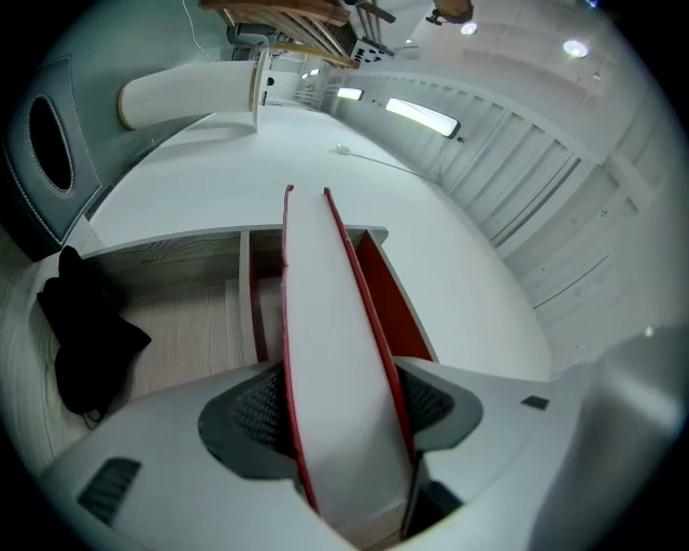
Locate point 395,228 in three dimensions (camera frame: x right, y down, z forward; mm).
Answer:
(219, -198, 652)

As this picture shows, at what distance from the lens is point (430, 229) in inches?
30.44

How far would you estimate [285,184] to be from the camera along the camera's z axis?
22.64 inches

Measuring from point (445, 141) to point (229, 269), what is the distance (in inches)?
93.46

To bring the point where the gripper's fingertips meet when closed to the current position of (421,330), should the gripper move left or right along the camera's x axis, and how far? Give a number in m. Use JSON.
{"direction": "right", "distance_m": 0.106}

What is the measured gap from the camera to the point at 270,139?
33.86 inches

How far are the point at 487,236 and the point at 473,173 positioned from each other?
0.666 metres

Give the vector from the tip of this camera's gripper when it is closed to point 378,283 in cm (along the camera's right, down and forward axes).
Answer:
(5.5, -3.9, 18.0)

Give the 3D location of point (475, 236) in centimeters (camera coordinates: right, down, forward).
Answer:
(103.8, -31.1, 105.6)

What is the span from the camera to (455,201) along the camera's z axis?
1457 millimetres

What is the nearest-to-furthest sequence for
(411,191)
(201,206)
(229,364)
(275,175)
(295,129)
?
(229,364) < (201,206) < (275,175) < (411,191) < (295,129)

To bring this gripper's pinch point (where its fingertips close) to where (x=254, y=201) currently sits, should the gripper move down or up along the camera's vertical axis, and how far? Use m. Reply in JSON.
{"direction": "up", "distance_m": 0.295}

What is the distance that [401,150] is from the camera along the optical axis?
1966mm

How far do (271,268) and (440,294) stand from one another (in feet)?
1.750

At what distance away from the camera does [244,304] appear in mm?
158

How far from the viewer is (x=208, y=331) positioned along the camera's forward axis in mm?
230

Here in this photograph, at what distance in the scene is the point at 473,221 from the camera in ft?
4.268

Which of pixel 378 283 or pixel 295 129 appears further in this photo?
pixel 295 129

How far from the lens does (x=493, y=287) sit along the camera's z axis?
713 millimetres

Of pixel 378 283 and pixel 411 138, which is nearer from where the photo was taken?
pixel 378 283

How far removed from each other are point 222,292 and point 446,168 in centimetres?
224.3

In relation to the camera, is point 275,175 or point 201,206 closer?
point 201,206

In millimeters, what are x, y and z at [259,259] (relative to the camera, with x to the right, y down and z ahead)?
(-148, -28, 268)

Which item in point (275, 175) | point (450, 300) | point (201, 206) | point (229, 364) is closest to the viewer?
point (229, 364)

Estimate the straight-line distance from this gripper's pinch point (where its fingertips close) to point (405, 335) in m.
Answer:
0.165

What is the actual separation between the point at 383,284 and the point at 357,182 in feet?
2.403

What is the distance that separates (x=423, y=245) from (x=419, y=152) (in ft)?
6.401
